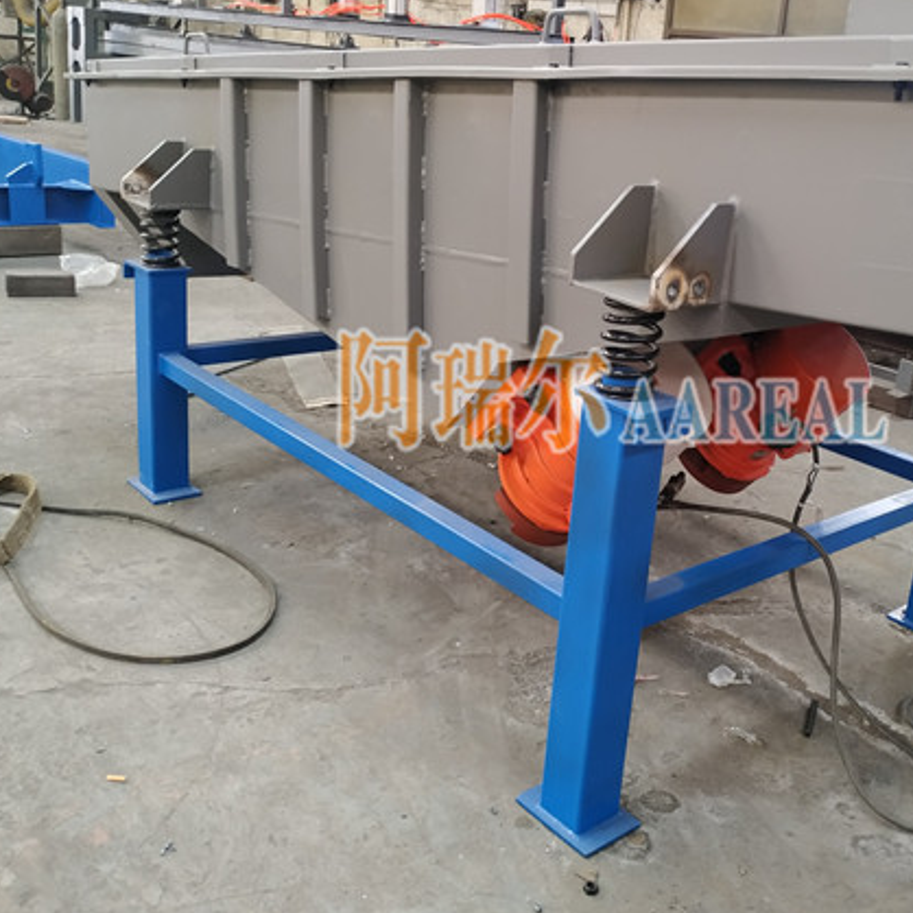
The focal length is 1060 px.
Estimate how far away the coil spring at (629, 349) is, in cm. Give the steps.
Edge pixels: (633, 306), (624, 401)
Actual span ≈ 15.4 cm
Span in the image = √((633 − 624)² + (401 − 306)²) = 95 px
Distance = focal length × actual span / span in the image = 1060 × 15.4 / 95 = 171.8 cm
